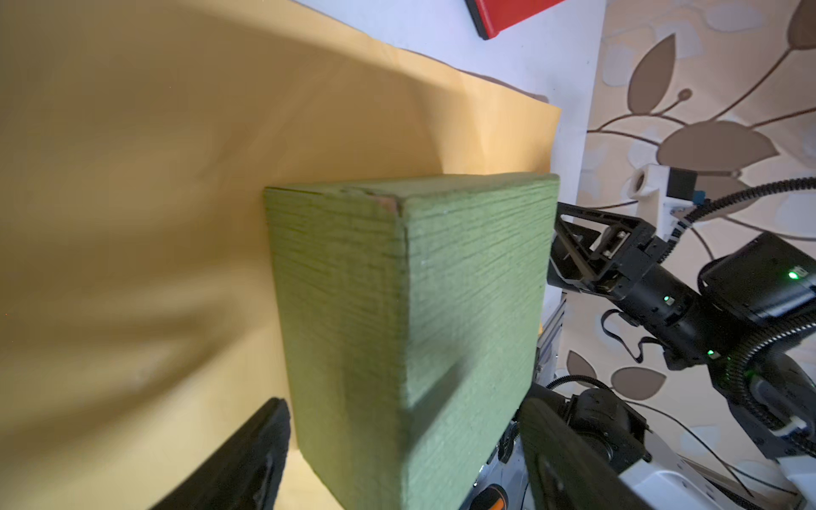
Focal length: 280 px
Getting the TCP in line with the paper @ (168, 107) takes 3 inches left and 3 inches up.
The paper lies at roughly 3 inches from the camera.
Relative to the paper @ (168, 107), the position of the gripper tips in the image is lower.
